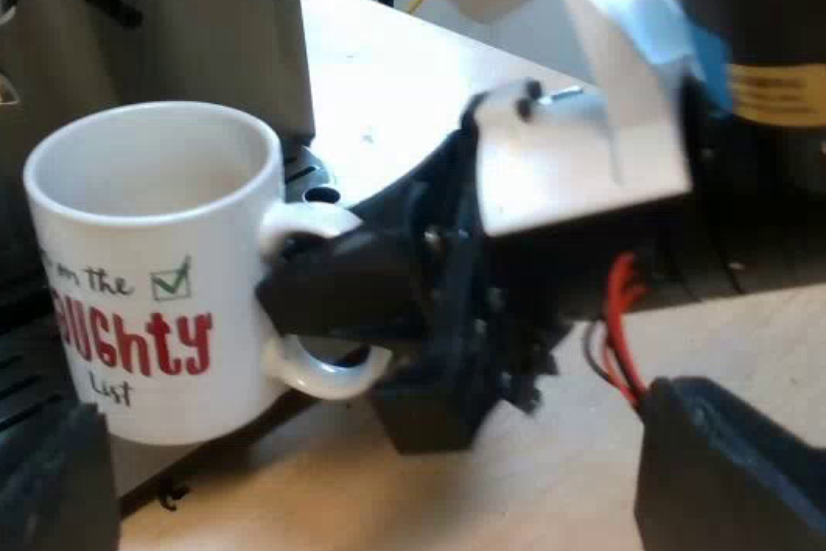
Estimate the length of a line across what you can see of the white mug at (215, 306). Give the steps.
Physical size ~ 11.7 cm
Endpoints: (167, 103), (244, 424)
Size in the image = sqrt((244 - 167)**2 + (424 - 103)**2) = 330 px
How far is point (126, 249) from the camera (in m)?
0.277
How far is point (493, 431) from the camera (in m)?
0.429
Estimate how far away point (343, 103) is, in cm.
69.7
